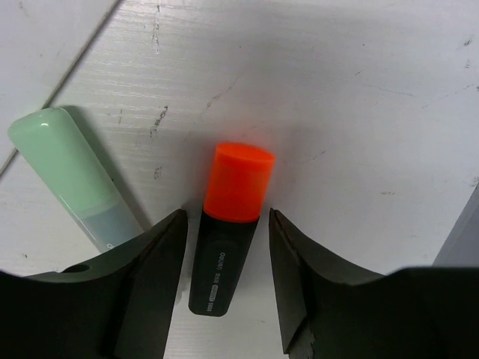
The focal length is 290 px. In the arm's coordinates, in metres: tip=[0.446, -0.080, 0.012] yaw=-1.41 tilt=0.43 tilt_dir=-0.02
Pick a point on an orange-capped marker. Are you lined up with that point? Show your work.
Orange-capped marker: pixel (242, 170)
Where the gripper would land: (227, 216)
Offset right in the image ≈ 0.005 m
Offset up in the image ≈ 0.033 m
Image right, in the arm's axes = (cos(yaw), sin(yaw)) = (cos(-1.41), sin(-1.41)) = (0.160, -0.987)
Image up, in the arm's axes = (-sin(yaw), cos(yaw)) = (0.987, 0.160)
Move = offset right × image right + offset up × image up = 0.005 × (0.160, -0.987) + 0.033 × (0.987, 0.160) = (0.033, 0.000) m
New position = tip + move = (0.446, -0.080) + (0.033, 0.000) = (0.479, -0.080) m
Length of the move = √(0.033² + 0.000²) = 0.033 m
Lined up (within 0.02 m)? 0.033 ≥ 0.02, so no
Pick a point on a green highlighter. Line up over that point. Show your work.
Green highlighter: pixel (47, 137)
Where the gripper would land: (227, 216)
Offset right in the image ≈ -0.067 m
Offset up in the image ≈ 0.048 m
Image right, in the arm's axes = (cos(yaw), sin(yaw)) = (cos(-1.41), sin(-1.41)) = (0.160, -0.987)
Image up, in the arm's axes = (-sin(yaw), cos(yaw)) = (0.987, 0.160)
Move = offset right × image right + offset up × image up = -0.067 × (0.160, -0.987) + 0.048 × (0.987, 0.160) = (0.037, 0.074) m
New position = tip + move = (0.446, -0.080) + (0.037, 0.074) = (0.483, -0.006) m
Length of the move = √(0.037² + 0.074²) = 0.083 m
Lined up before the move (within 0.02 m)? 0.083 ≥ 0.02, so no
